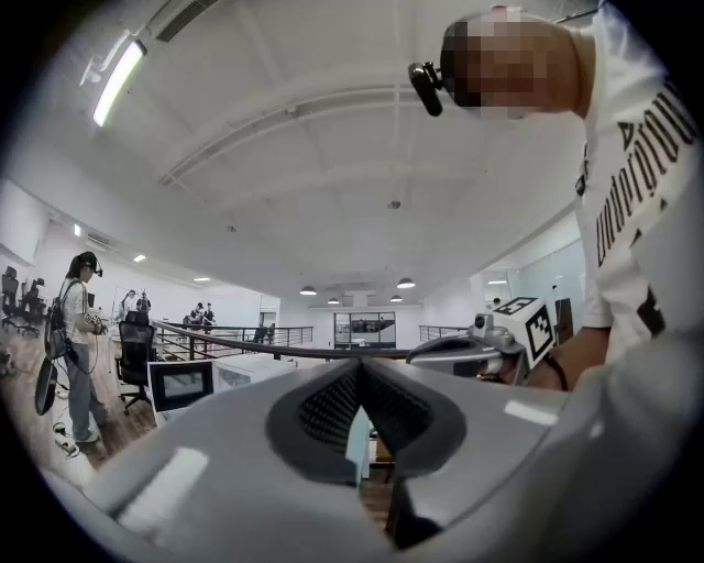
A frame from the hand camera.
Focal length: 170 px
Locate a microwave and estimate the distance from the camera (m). (240, 372), 0.67 meters
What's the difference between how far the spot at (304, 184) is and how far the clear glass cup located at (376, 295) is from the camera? Clear glass cup not found.
